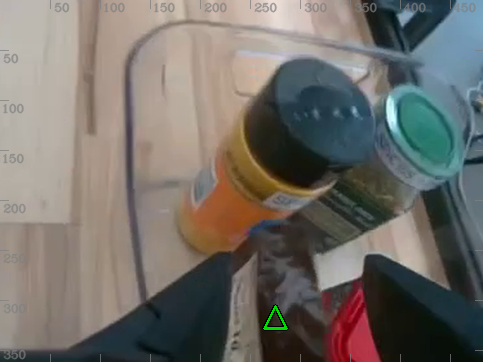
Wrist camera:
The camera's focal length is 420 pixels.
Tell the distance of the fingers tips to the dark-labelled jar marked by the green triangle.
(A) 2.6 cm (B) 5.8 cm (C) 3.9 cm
(A) 2.6 cm
